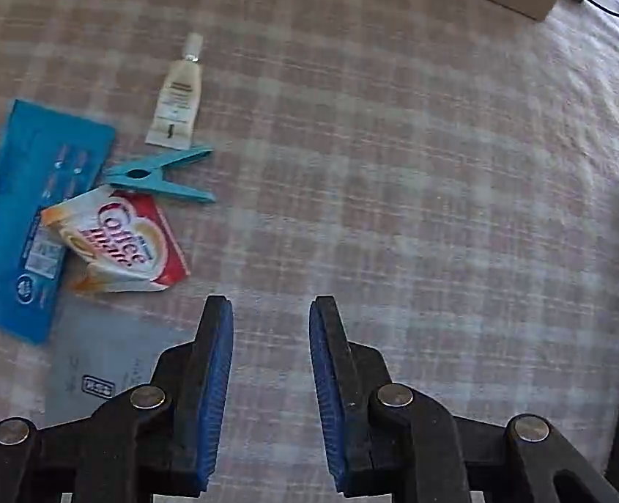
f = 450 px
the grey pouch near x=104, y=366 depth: 8 inches
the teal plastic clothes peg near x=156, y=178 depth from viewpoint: 9 inches
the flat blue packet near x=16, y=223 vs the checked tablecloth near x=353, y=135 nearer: the flat blue packet
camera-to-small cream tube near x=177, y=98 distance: 9 inches
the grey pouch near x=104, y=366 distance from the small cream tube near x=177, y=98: 6 inches
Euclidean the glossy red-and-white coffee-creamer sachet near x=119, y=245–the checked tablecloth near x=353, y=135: 6 inches
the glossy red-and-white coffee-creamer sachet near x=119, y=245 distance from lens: 8 inches
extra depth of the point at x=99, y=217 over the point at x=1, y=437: 6 inches
